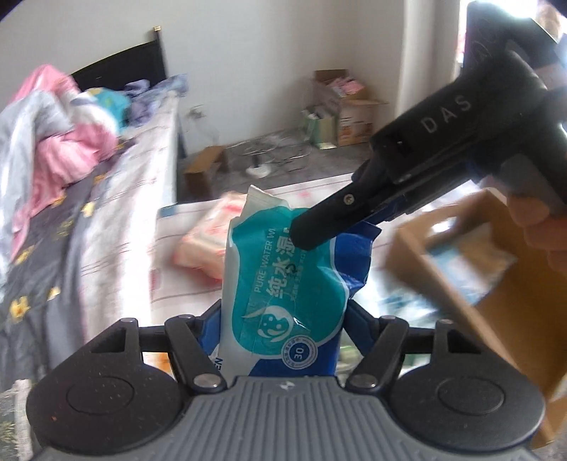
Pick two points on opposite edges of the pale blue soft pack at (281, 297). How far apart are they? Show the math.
True size ≈ 6.2 cm
Opposite edges: (224, 279), (342, 316)
Size in pixels = sqrt((342 - 224)^2 + (316 - 279)^2) = 124 px
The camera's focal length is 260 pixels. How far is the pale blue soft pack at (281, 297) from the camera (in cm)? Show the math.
Depth = focal length * true size / size in pixels = 260 * 6.2 / 124 = 13.0 cm
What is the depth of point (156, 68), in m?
1.25
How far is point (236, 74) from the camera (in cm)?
152.2
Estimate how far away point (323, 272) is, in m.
0.13
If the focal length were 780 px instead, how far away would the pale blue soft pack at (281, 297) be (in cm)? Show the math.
Depth = focal length * true size / size in pixels = 780 * 6.2 / 124 = 39.0 cm
